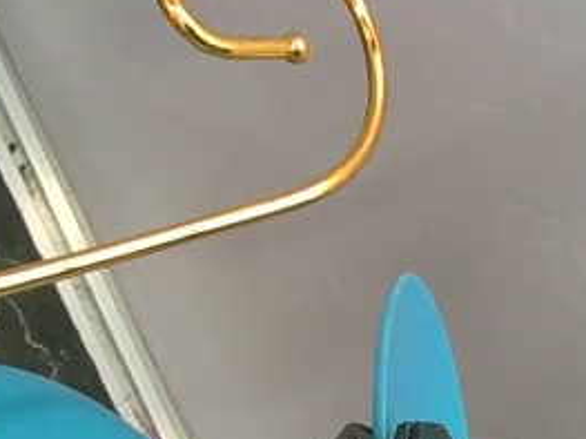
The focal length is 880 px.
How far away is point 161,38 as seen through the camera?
0.43 meters

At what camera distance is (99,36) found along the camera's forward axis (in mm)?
474

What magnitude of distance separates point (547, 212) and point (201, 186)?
203 mm

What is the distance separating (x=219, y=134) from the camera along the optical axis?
0.42 metres

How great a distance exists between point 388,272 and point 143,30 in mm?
171

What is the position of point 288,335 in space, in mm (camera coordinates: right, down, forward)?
(-2, 58, 436)

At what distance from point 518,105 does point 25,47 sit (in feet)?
1.03

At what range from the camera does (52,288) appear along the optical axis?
49.0cm

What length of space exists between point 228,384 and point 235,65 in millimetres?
185

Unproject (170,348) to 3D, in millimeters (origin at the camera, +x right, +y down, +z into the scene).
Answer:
(-69, 75, 514)

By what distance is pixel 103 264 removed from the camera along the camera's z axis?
0.516 feet

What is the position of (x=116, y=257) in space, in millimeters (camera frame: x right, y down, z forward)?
(-30, 7, 158)

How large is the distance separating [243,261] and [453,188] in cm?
14.9

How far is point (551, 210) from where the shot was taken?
29.3 cm

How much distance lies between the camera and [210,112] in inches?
16.64

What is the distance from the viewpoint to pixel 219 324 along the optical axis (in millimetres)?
481

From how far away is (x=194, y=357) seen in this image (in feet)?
1.67
